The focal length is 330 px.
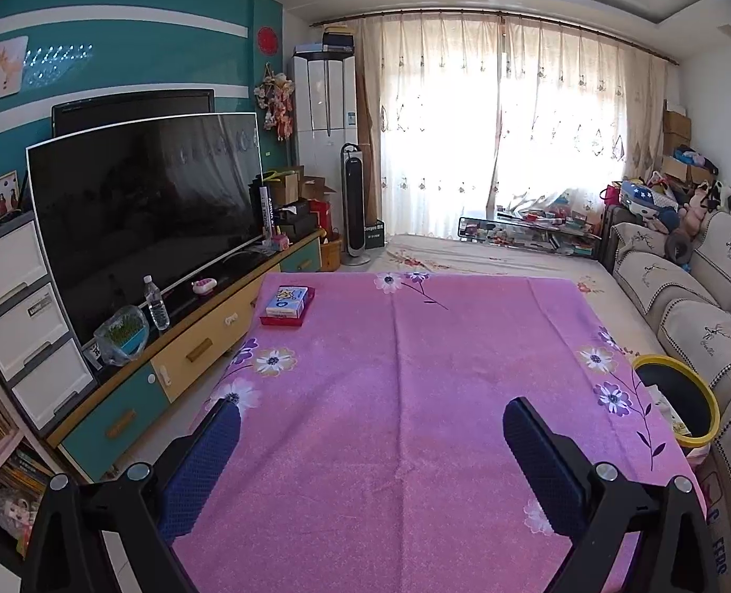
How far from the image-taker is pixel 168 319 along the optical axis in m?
1.166

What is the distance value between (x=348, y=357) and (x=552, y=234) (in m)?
2.546

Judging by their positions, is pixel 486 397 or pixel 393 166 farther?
pixel 393 166

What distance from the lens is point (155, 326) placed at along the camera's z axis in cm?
113.8

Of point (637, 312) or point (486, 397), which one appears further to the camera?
point (637, 312)

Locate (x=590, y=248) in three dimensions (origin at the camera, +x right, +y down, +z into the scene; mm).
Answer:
(1852, -423, 2199)

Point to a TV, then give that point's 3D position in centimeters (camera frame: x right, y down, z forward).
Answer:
[149, 204], at (-100.4, -44.3, 123.1)

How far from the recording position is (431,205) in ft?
9.378

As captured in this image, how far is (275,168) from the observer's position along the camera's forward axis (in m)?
2.275

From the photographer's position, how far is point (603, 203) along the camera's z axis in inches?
87.14

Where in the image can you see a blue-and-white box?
[289, 304]

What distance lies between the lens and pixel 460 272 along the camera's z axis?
197.5 cm

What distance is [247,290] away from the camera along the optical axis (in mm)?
1558

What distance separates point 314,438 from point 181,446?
260mm

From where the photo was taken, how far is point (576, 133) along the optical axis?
212.0cm

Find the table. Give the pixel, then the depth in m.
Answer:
(397, 415), 0.337 m

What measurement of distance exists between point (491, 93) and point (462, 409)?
2869mm

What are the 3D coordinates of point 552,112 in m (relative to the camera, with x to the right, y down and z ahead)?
(1.601, -1.616, 2.128)
